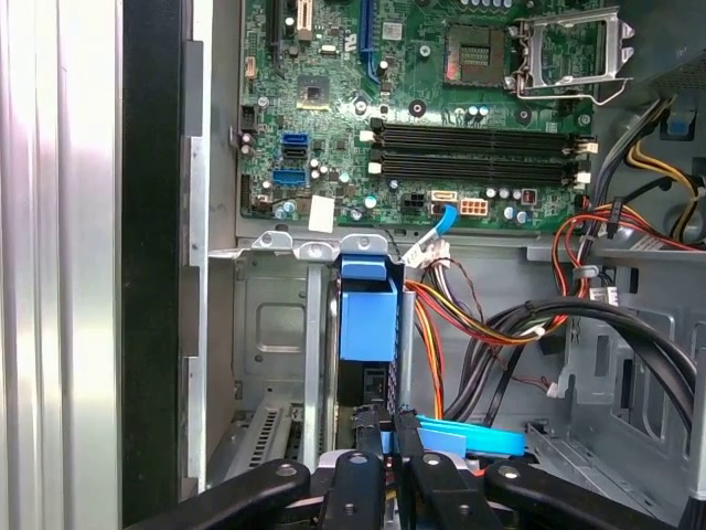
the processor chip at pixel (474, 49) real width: 4 cm
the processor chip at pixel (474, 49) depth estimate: 31 cm
